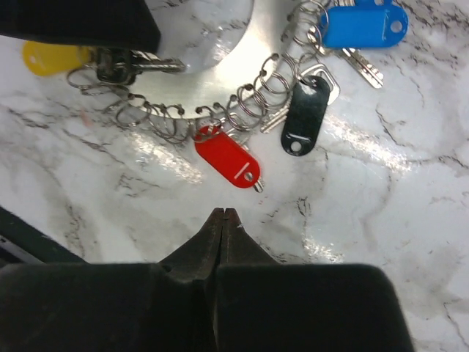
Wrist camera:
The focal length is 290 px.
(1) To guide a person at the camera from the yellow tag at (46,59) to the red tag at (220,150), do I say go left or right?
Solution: right
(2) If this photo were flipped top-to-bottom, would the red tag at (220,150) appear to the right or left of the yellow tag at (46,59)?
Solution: right
